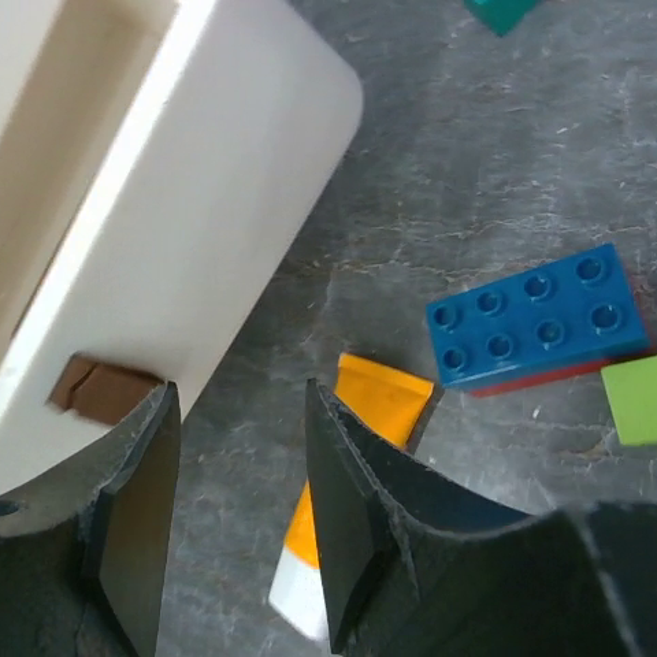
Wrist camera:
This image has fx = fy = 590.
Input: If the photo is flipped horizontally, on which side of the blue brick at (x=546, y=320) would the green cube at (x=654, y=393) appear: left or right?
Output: Left.
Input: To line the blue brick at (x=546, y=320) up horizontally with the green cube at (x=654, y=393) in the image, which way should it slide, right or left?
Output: Right.
